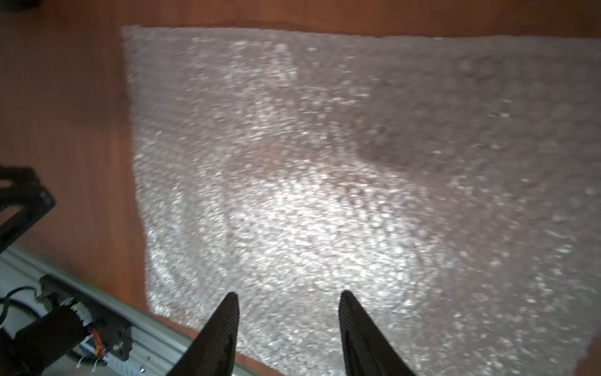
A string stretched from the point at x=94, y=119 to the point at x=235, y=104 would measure 18 centimeters.
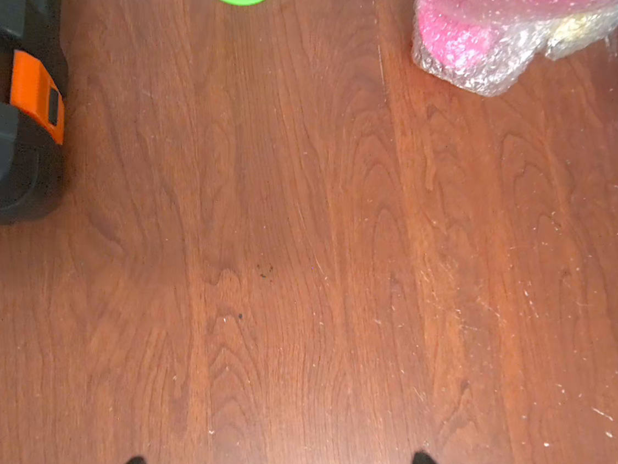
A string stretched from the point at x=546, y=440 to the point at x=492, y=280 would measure 12 centimeters.
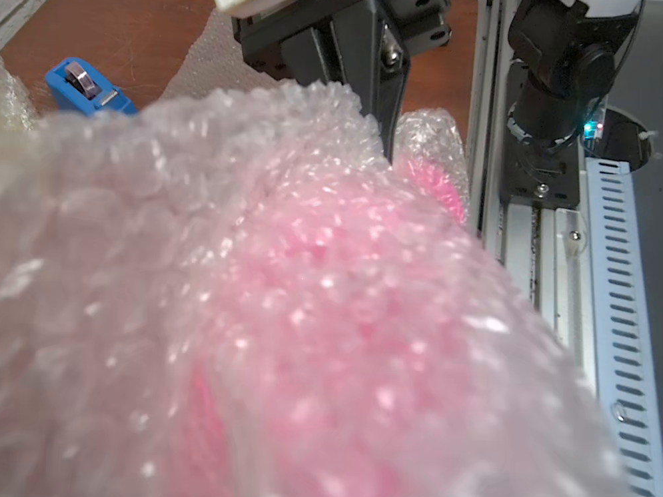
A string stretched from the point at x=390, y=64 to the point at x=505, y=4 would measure 50 centimeters.
